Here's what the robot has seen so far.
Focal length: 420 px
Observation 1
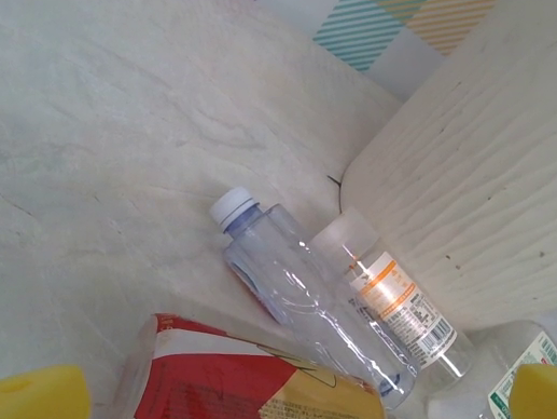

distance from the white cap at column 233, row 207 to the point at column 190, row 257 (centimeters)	4.9
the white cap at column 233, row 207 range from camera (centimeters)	29.1
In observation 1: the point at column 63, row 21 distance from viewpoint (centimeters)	35.6
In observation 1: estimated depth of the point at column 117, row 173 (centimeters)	30.7
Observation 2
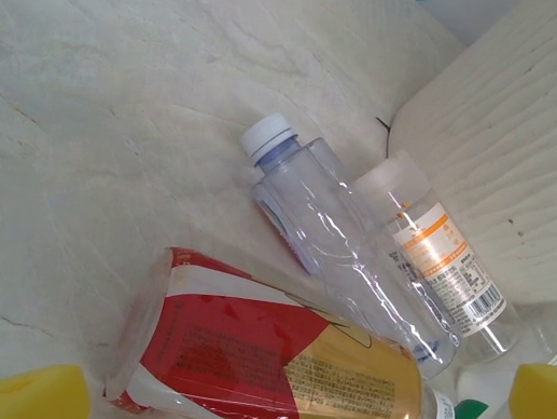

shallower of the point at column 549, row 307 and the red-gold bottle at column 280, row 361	red-gold bottle at column 280, row 361
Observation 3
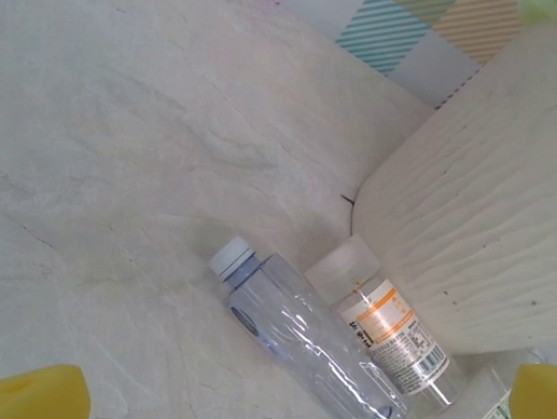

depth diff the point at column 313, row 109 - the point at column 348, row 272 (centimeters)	14.2
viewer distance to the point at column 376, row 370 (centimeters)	30.0
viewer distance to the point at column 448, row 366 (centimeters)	32.4
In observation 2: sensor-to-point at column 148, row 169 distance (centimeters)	24.8
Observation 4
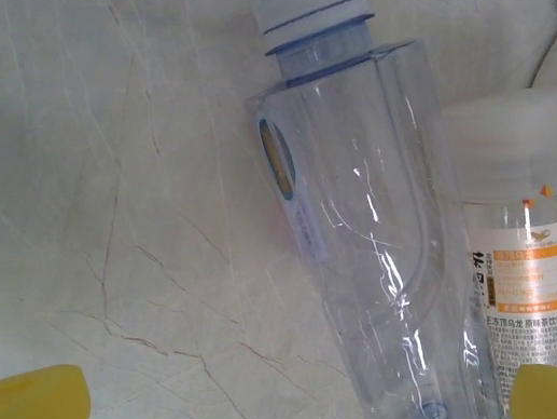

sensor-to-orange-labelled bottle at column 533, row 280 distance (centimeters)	15.1
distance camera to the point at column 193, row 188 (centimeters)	14.3
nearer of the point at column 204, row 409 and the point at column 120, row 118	point at column 120, row 118
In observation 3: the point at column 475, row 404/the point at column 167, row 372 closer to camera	point at column 167, row 372
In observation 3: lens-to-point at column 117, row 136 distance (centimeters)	35.2
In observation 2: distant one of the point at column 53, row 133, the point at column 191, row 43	point at column 191, row 43
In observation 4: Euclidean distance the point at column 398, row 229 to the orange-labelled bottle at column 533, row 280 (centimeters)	6.2
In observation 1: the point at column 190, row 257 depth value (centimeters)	30.0
